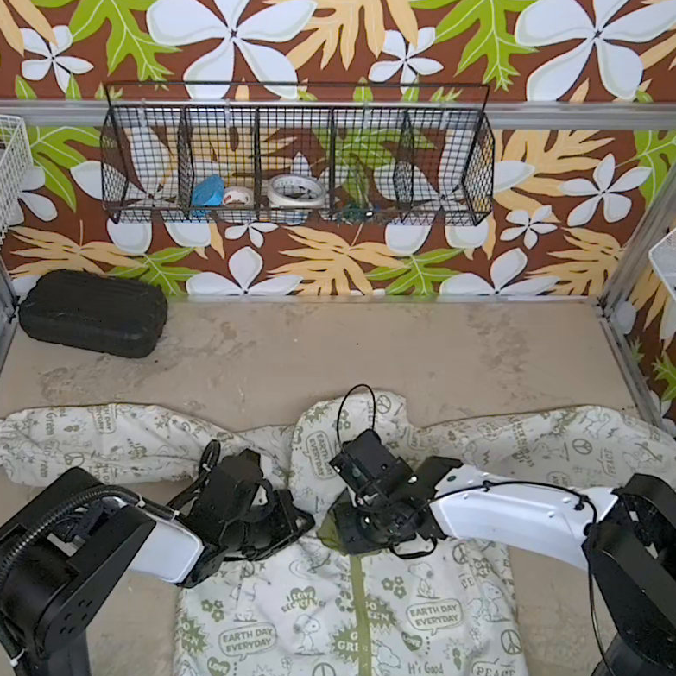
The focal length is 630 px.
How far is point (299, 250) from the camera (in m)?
1.188
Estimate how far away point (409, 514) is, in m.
0.664
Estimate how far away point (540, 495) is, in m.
0.562
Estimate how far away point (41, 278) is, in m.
1.195
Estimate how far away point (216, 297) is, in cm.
127.4
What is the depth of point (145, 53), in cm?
89.7
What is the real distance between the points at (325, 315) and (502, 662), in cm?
66.2
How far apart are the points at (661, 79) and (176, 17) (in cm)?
70.7
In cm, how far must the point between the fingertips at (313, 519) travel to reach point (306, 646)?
17.7
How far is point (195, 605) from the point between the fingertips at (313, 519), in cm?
20.7
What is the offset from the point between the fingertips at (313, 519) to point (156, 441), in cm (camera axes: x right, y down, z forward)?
-24.7, -10.6, 7.4
